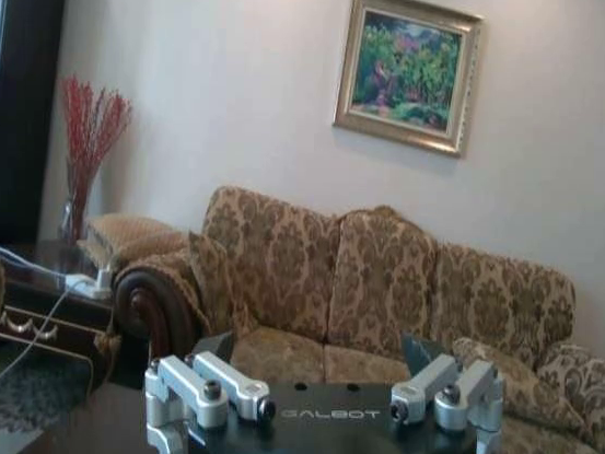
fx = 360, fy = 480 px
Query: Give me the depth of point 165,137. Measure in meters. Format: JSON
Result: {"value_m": 2.263}
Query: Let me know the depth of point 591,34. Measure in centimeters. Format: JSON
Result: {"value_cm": 216.9}
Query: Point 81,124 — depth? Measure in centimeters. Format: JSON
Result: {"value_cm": 208.1}
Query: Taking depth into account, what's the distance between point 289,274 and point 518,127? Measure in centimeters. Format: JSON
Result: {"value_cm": 157.9}
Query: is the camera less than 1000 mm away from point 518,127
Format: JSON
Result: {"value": false}
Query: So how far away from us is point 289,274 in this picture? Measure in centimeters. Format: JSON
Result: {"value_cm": 189.6}
